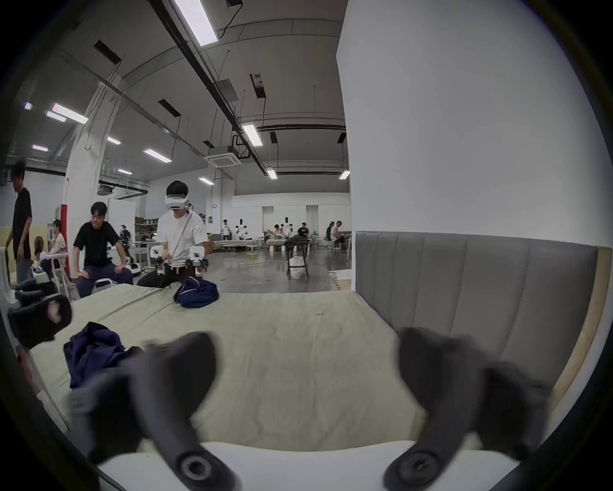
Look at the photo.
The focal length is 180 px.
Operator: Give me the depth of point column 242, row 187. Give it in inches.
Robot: Approx. 301.0 inches.
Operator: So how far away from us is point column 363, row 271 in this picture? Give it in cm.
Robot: Approx. 96.2 centimetres.
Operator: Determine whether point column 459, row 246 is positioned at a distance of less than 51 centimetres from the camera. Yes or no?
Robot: Yes.
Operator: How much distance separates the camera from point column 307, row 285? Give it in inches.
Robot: Approx. 115.7 inches.
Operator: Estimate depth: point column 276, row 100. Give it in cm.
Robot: Approx. 457.5 centimetres.
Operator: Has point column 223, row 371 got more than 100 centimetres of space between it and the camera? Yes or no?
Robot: No.
